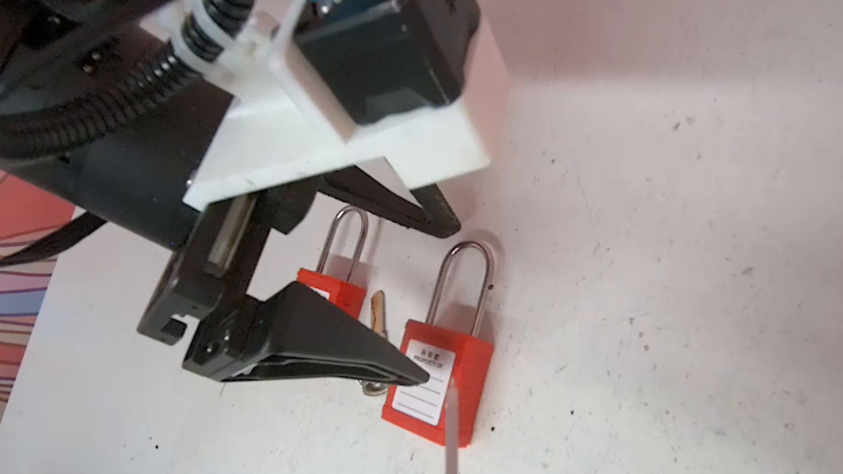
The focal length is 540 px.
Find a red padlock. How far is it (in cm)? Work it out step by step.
Location: (452, 354)
Opposite edges: (406, 328), (492, 352)
Size in the image = √((492 − 406)² + (352 − 328)²) = 89 px
Physical size ≈ 4.1 cm
Distance = focal length × physical size / size in the image = 540 × 4.1 / 89 = 24.9 cm
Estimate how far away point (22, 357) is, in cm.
58.7
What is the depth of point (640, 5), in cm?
24.0
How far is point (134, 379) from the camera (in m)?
0.432
